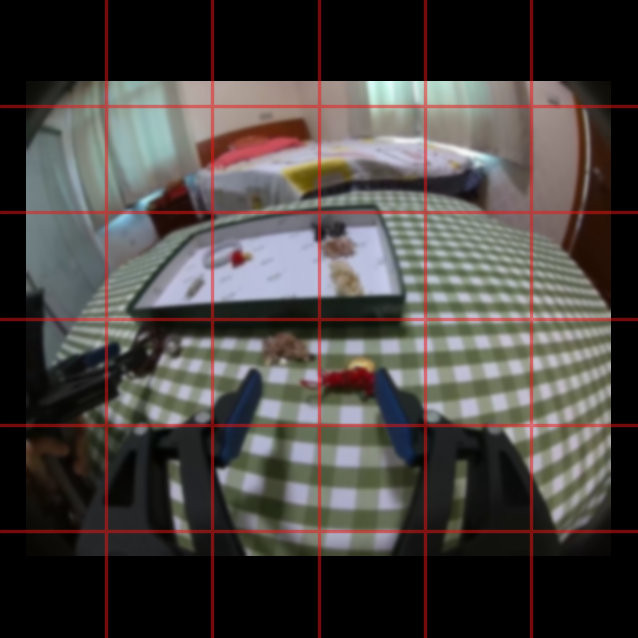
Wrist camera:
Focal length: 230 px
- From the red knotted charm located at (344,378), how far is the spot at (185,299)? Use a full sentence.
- The distance separating the red knotted charm located at (344,378) and the spot at (185,299) is roughly 23.5 centimetres.
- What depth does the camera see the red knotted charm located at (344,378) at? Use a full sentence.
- The red knotted charm located at (344,378) lies at roughly 15.0 centimetres from the camera.
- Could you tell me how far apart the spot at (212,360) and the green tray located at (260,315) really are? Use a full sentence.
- The real-world distance between the spot at (212,360) and the green tray located at (260,315) is approximately 6.3 centimetres.
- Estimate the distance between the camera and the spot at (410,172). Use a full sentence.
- Relative to the camera, the spot at (410,172) sits at a depth of 71.7 centimetres.
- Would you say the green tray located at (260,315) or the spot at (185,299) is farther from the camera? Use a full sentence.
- From the camera's viewpoint, the farther of the green tray located at (260,315) and the spot at (185,299) is the spot at (185,299).
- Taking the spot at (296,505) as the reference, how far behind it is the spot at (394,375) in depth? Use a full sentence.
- The camera's distance to the spot at (394,375) is greater than its distance to the spot at (296,505) by 5.5 centimetres.
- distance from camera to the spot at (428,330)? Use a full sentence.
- The spot at (428,330) appears at a camera distance of 17.8 centimetres.
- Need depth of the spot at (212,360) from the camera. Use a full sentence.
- The distance between the lens and the spot at (212,360) is 19.0 centimetres.
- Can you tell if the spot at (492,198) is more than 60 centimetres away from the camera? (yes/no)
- Yes.
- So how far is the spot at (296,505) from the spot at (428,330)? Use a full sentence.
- The real-world distance between the spot at (296,505) and the spot at (428,330) is approximately 16.7 centimetres.
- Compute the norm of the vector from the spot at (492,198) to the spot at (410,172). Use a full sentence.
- Measured point to point, the spot at (492,198) and the spot at (410,172) are 95.8 centimetres apart.
